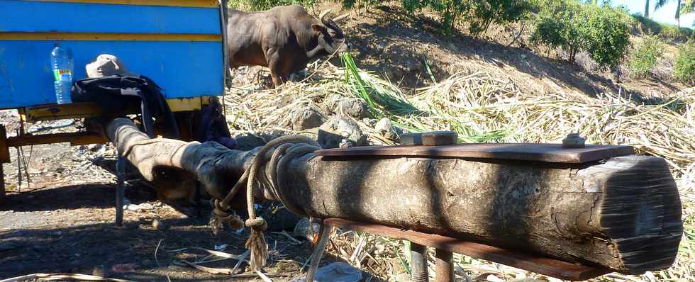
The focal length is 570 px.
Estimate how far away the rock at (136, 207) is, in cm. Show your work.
Edge pixels: (123, 207), (152, 206)
Real size ≈ 26.8 cm
Apparent size = √((152 - 123)² + (207 - 206)²) = 29 px
Depth = focal length · real size / apparent size = 570 · 26.8 / 29 = 526.8 cm
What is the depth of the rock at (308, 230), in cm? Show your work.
Edge pixels: (296, 224), (318, 234)
Real size ≈ 19.4 cm
Apparent size = √((318 - 296)² + (234 - 224)²) = 24 px
Depth = focal length · real size / apparent size = 570 · 19.4 / 24 = 460.8 cm
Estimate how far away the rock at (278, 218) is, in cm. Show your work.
Edge pixels: (261, 216), (300, 216)
Real size ≈ 32.4 cm
Apparent size = 300 - 261 = 39 px
Depth = focal length · real size / apparent size = 570 · 32.4 / 39 = 473.5 cm
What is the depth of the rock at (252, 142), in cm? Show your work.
Edge pixels: (236, 146), (266, 140)
Real size ≈ 34.7 cm
Apparent size = √((266 - 236)² + (146 - 140)²) = 31 px
Depth = focal length · real size / apparent size = 570 · 34.7 / 31 = 638.0 cm
